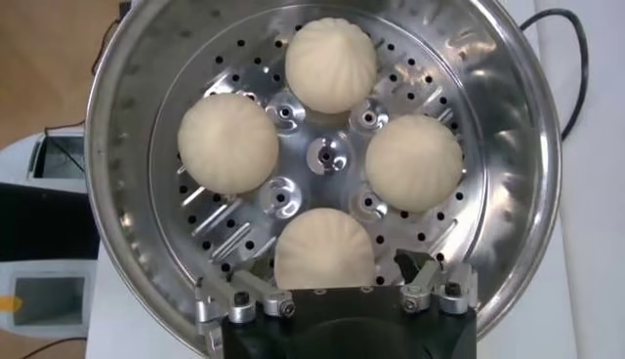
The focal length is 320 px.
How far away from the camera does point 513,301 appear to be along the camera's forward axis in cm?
19.9

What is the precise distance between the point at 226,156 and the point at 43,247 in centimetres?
76.7

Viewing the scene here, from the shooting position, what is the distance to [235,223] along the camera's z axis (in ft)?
0.842

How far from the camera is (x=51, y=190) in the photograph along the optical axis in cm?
76.0

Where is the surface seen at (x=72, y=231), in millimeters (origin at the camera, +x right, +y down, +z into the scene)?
(-588, 112, 771)

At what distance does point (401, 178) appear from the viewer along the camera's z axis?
0.750ft

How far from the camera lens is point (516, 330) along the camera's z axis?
411mm

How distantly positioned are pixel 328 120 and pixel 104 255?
314 millimetres

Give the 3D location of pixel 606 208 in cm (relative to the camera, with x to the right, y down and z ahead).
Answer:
(34.4, 2.7, 37.6)

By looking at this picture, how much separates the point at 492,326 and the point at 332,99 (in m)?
0.188

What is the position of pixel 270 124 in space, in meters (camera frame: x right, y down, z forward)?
(-0.033, -0.045, 0.237)

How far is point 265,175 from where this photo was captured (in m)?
0.241

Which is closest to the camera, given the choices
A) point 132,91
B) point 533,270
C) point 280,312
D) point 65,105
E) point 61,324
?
point 280,312

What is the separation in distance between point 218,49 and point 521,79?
9.49 inches

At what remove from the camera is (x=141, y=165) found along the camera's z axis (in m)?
0.243

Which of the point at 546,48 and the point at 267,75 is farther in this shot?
the point at 546,48

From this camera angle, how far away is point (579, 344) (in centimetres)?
40.4

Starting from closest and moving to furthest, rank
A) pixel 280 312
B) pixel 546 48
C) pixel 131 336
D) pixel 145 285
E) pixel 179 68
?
pixel 280 312, pixel 145 285, pixel 179 68, pixel 131 336, pixel 546 48

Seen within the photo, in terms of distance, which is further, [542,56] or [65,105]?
[65,105]

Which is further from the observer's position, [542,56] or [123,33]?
[542,56]

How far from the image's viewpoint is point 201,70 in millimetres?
276

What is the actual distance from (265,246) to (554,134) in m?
0.217

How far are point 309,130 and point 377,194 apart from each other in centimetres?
7.8
